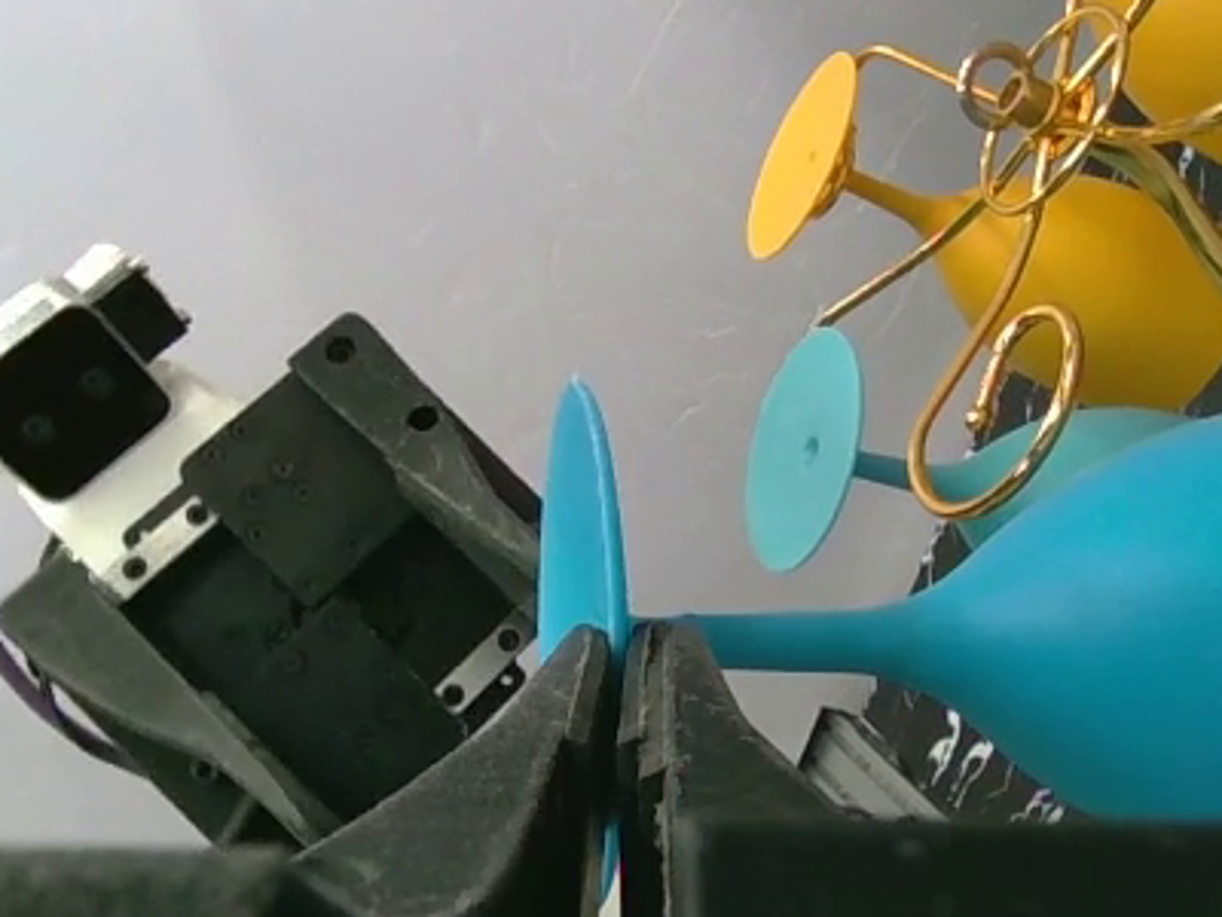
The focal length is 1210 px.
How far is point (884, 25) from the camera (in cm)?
85.2
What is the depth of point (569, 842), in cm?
9.6
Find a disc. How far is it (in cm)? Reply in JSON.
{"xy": [804, 426], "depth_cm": 36.9}
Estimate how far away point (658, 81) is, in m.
0.821
